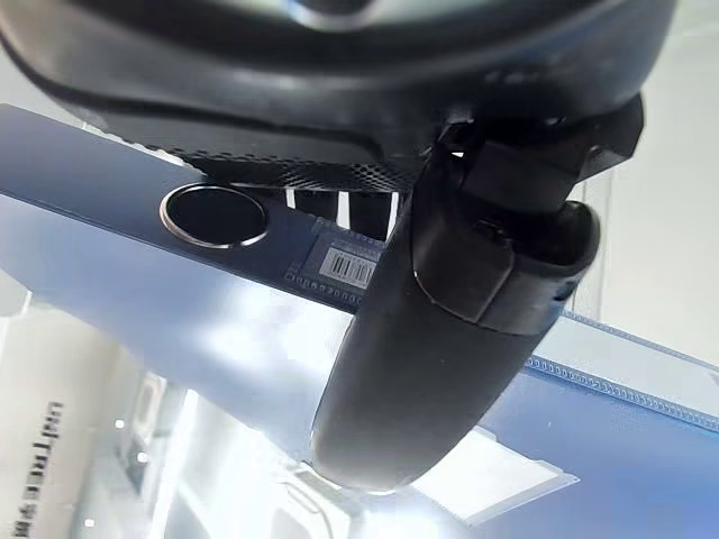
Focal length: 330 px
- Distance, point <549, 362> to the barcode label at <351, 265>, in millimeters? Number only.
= 78
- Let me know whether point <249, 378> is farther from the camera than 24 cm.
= no
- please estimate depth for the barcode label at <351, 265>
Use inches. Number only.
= 4.0
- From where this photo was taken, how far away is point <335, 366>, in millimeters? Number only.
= 81
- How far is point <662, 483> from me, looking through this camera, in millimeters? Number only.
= 142
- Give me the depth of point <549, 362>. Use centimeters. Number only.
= 11.8
